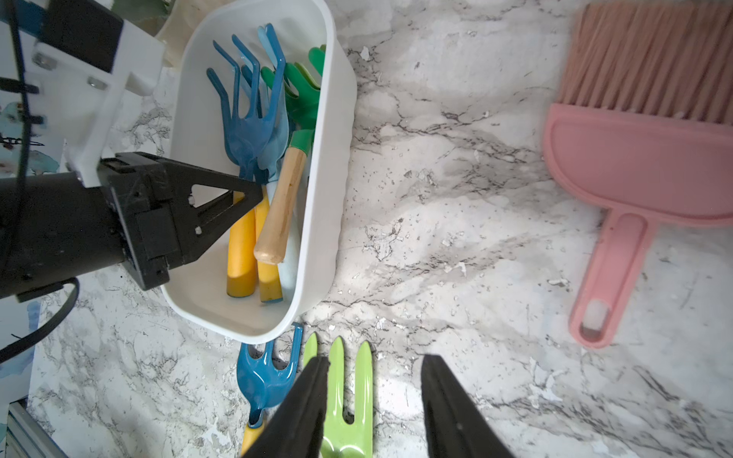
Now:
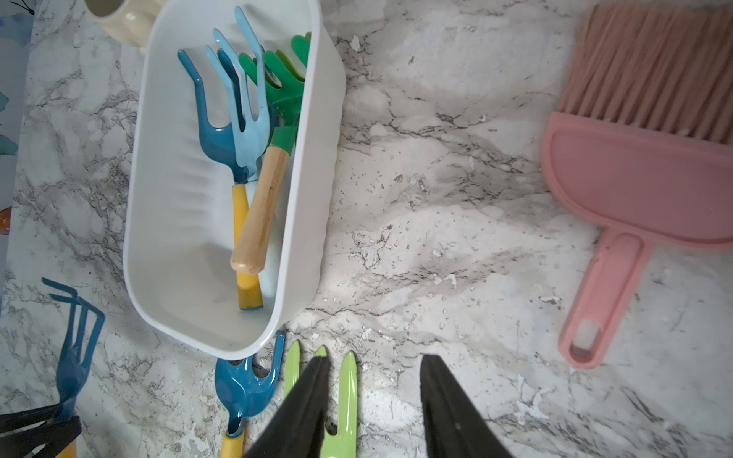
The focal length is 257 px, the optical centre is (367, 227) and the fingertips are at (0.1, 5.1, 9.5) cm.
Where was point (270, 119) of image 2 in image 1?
[289, 124]
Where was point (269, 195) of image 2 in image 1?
[288, 191]
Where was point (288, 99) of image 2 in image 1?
[305, 107]
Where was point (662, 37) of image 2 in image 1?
[652, 28]
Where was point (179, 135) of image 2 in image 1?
[208, 143]
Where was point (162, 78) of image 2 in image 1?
[192, 94]
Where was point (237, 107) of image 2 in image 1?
[258, 114]
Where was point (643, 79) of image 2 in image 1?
[636, 69]
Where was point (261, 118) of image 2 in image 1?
[280, 123]
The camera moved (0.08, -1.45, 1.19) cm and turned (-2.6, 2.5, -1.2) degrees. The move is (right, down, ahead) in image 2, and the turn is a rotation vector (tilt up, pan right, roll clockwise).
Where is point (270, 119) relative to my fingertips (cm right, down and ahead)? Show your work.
Match in image 1: (289, 124)
Lens distortion: small
Without the rotation = (289, 124) rotated by (2.6, -2.5, 1.2) degrees = (277, 107)
Parallax in y = 107 - 119 = -12 px
Pixels from centre = 107 - 227 = -120 px
Depth = (focal length * move down - pixels from centre * move ahead) / parallax = (257 * (-1.45) - (-120) * 1.19) / (-12) = (-372.65 - (-142.8)) / (-12) = -229.85 / (-12) = 19.2 cm
Right of the camera ≈ -7.3 cm
Down from the camera ≈ -7.5 cm
Offset = (right, down, depth) - fingertips = (-7.3, -7.5, 19.2) - (0.1, 5.1, 9.5) = (-7.4, -12.6, 9.7) cm
If I closed now, would that point be between the fingertips? no
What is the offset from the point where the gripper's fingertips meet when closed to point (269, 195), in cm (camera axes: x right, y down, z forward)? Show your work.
Match in image 1: (288, 191)
Lens distortion: small
Without the rotation = (288, 191) rotated by (2.6, -2.5, 1.2) degrees = (276, 177)
Parallax in y = 177 - 195 = -18 px
Pixels from centre = 177 - 227 = -50 px
Depth = (focal length * move down - pixels from centre * move ahead) / parallax = (257 * (-1.45) - (-50) * 1.19) / (-18) = (-372.65 - (-59.5)) / (-18) = -313.15 / (-18) = 17.4 cm
Right of the camera ≈ -6.7 cm
Down from the camera ≈ -2.0 cm
Offset = (right, down, depth) - fingertips = (-6.7, -2.0, 17.4) - (0.1, 5.1, 9.5) = (-6.8, -7.1, 7.9) cm
If I closed now, would that point be between the fingertips? no
